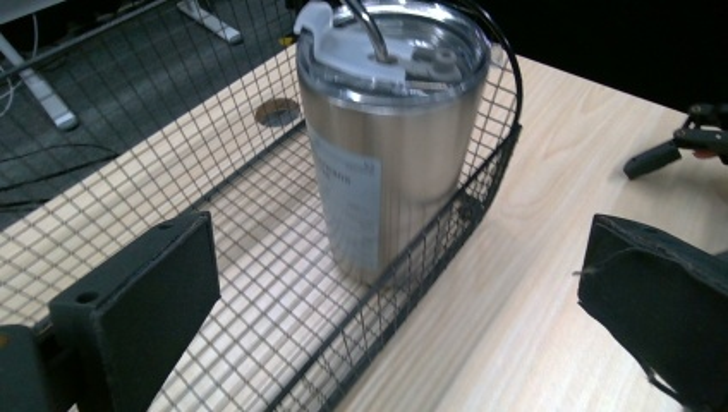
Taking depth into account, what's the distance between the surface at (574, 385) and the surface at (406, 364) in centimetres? 10.9 cm
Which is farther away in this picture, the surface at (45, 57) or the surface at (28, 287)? the surface at (28, 287)
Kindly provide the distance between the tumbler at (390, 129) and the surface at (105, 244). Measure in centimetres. 29.6 cm
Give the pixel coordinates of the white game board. I'd need a view that shows the white game board, and this one doesn't.
